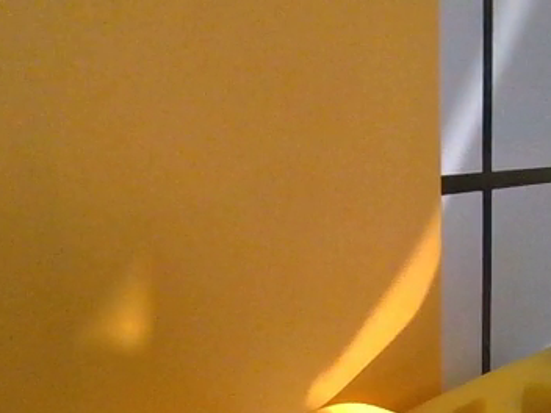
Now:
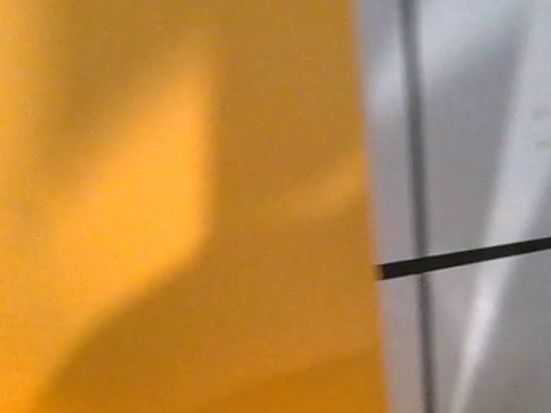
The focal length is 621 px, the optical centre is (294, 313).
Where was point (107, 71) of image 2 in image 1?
out of view
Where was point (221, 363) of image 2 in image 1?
[278, 281]
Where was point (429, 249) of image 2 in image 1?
[493, 163]
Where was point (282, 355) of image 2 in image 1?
[344, 276]
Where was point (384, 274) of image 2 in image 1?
[450, 188]
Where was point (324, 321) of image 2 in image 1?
[389, 238]
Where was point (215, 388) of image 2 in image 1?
[270, 312]
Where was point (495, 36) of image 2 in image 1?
out of view
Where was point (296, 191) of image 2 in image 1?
[363, 74]
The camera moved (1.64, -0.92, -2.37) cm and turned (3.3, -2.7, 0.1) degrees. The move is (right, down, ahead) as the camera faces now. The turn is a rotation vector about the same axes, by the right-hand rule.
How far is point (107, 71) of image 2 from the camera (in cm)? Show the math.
Same point in image 1: out of view, so can't triangulate
Estimated depth ≈ 10.4 cm
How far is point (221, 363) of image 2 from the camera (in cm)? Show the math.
Same point in image 1: (278, 281)
Lens distortion: small
With the camera's turn undone = (278, 281) rotated by (-3.3, 2.7, -0.1) degrees = (307, 317)
Shift in x = 307 - 221 = 86 px
Pixels from centre = 307 - 294 = 13 px
Depth = (focal length · move right - pixels from centre · move ahead) / shift = (621 · 1.64 - 13 · (-2.37)) / 86 = (1018.44 - (-30.81)) / 86 = 1049.25 / 86 = 12.2 cm
